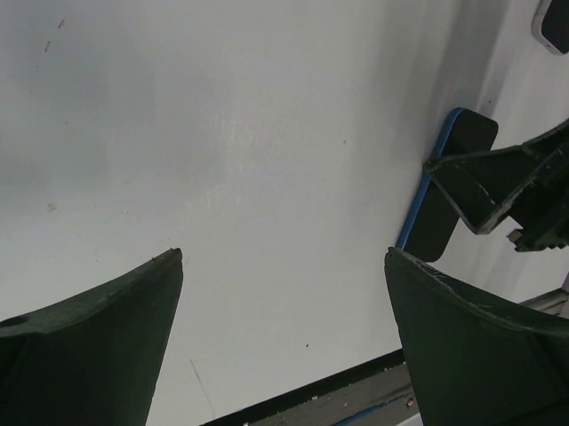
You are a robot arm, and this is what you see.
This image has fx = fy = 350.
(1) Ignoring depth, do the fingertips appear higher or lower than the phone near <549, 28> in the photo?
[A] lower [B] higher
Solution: [A]
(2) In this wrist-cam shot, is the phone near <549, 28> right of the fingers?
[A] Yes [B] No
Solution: [A]
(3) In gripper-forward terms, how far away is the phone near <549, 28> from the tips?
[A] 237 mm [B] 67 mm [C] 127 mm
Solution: [A]
